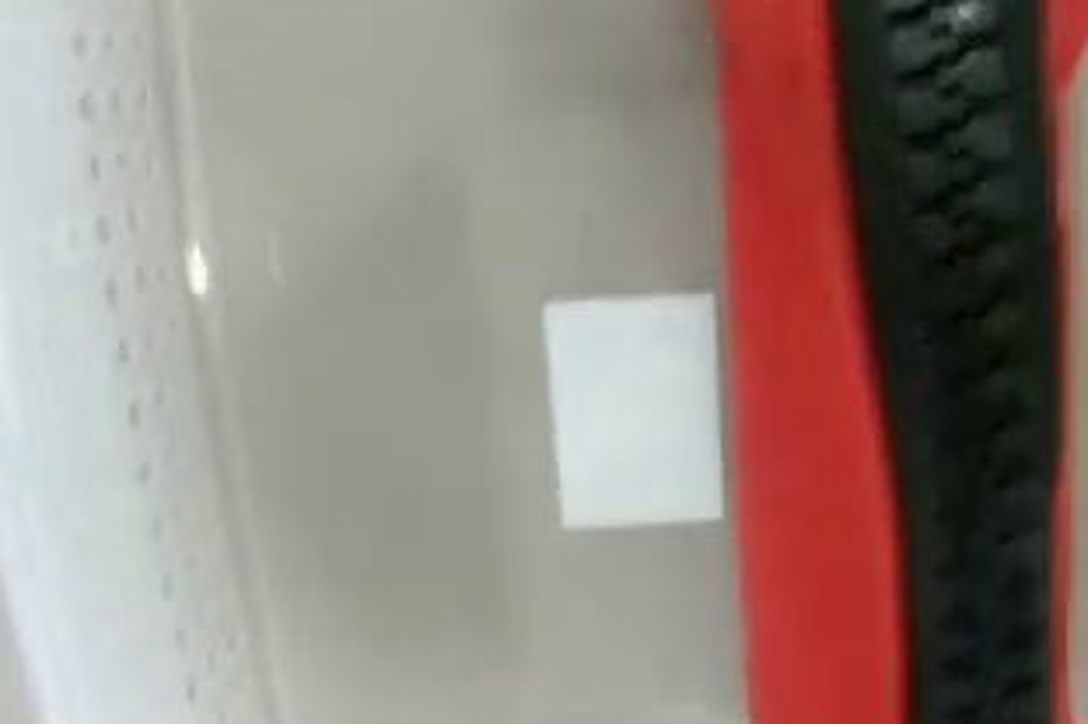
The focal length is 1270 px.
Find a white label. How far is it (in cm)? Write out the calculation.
Location: (631, 362)
Edges: (628, 297), (641, 527)
Size in the image = √((641 - 628)² + (527 - 297)²) = 230 px
Physical size ≈ 5.0 cm
Depth = focal length · physical size / size in the image = 1270 · 5.0 / 230 = 27.6 cm
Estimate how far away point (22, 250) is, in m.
0.197
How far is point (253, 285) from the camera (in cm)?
25.9
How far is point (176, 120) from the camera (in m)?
0.246
